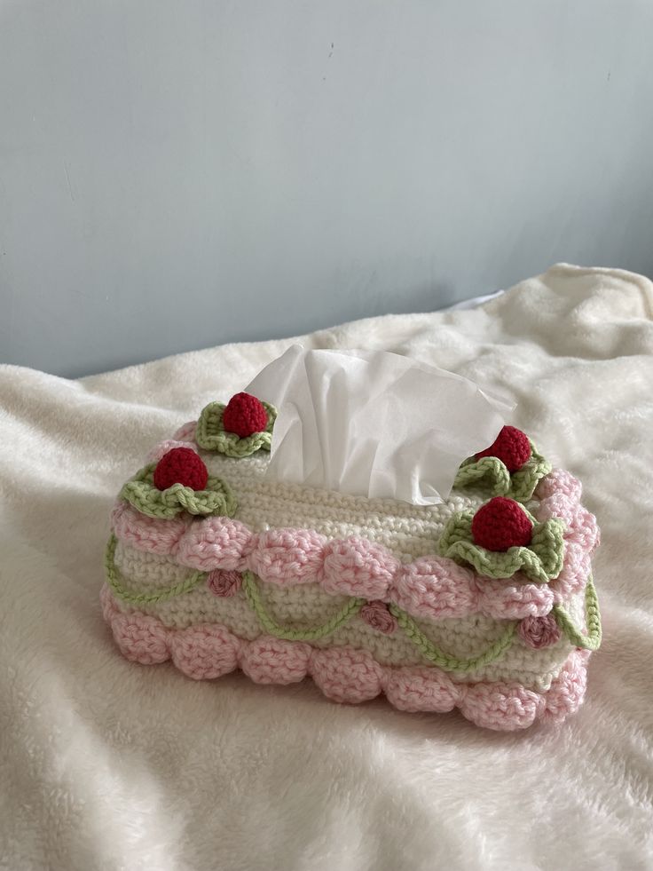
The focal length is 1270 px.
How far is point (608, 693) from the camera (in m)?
0.635
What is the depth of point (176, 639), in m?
0.629
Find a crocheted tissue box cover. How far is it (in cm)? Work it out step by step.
Position in the image: (357, 579)
Edge pixels: (108, 543), (598, 614)
Apparent span = sqrt((598 - 108)^2 + (614 - 543)^2) = 495 px
Physical span: about 24.0 cm
Distance = focal length * physical span / apparent span = 1270 * 24.0 / 495 = 61.6 cm
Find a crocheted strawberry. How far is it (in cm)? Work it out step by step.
Position in the image: (501, 525)
Edge pixels: (472, 523), (531, 526)
Apparent span = sqrt((531 - 472)^2 + (526 - 523)^2) = 59 px
Physical span: about 2.8 cm
Distance = focal length * physical span / apparent span = 1270 * 2.8 / 59 = 60.3 cm
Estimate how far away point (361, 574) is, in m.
0.595
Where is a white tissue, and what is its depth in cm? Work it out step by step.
Position in the image: (373, 422)
Edge pixels: (248, 392), (496, 435)
Apparent span = sqrt((496 - 248)^2 + (435 - 392)^2) = 252 px
Physical span: about 12.8 cm
Distance = focal length * physical span / apparent span = 1270 * 12.8 / 252 = 64.5 cm
